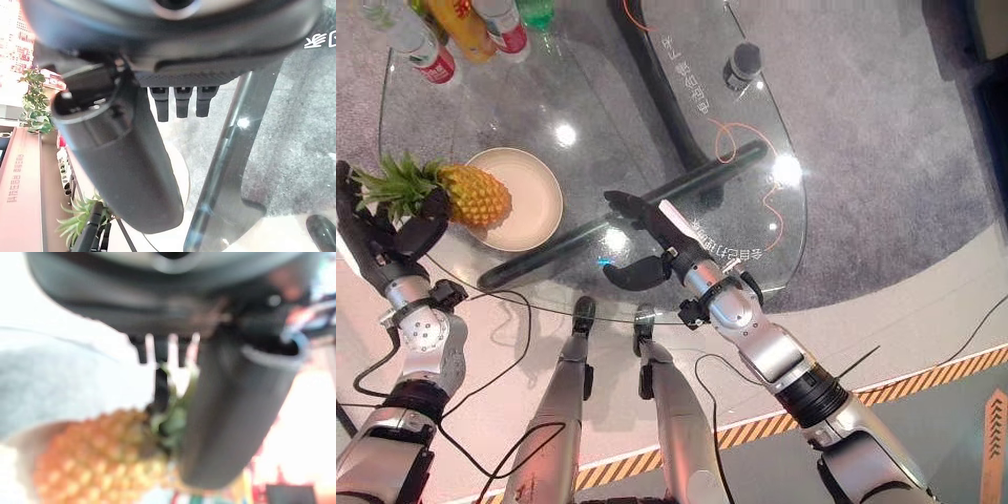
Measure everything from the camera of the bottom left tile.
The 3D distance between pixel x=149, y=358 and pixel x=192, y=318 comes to 7 cm.
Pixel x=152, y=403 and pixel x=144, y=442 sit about 3 cm from each other.
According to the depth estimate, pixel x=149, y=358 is 13 cm from the camera.
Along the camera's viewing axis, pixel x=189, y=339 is 11 cm out.
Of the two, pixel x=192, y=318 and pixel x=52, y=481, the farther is pixel x=52, y=481.
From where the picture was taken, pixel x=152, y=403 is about 12 cm away.
